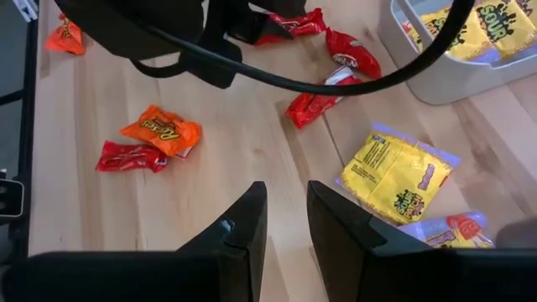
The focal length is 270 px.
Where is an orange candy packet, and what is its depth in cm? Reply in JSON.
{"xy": [161, 129], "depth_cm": 29.8}
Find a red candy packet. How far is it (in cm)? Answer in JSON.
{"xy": [349, 54], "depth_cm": 28.5}
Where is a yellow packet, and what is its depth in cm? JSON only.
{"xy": [398, 170], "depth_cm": 24.1}
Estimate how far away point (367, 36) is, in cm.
31.0
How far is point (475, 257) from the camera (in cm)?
3.6
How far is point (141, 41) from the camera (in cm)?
14.3
